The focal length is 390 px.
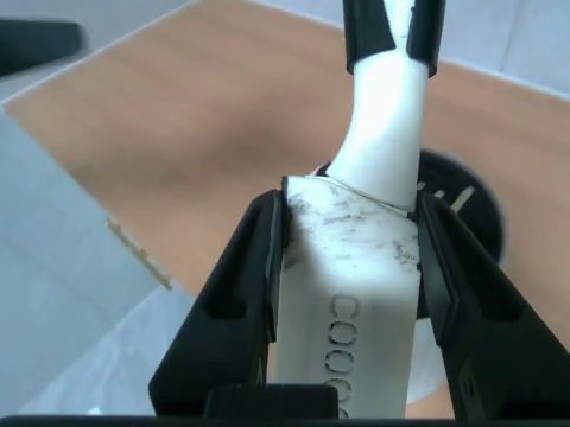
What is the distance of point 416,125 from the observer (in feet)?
0.395

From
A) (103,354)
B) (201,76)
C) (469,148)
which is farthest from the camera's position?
(103,354)

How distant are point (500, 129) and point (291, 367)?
0.608m

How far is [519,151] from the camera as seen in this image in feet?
1.807

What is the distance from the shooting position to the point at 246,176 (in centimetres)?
62.4

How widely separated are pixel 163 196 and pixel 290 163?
20.6 cm

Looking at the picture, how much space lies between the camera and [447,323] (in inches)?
3.53

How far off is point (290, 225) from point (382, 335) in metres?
0.045

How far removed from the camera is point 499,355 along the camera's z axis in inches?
2.78

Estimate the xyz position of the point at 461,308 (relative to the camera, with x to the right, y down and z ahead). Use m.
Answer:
(0.040, 0.022, 0.085)

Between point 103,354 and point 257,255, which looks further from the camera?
point 103,354

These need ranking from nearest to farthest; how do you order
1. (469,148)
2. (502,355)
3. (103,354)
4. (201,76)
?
(502,355) → (469,148) → (201,76) → (103,354)

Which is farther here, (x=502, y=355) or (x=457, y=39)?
(x=457, y=39)

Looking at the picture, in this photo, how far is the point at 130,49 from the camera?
978mm

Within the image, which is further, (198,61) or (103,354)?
(103,354)

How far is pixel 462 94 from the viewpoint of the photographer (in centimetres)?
66.3

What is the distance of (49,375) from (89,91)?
3.948 feet

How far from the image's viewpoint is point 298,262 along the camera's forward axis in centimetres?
12.5

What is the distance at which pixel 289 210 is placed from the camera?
128 millimetres

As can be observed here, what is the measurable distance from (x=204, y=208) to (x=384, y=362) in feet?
1.627

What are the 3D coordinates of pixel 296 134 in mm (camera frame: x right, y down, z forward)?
(21, -136, 674)

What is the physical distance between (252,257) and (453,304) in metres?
0.051

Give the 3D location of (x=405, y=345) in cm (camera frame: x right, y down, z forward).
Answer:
(3.9, 4.2, 12.1)
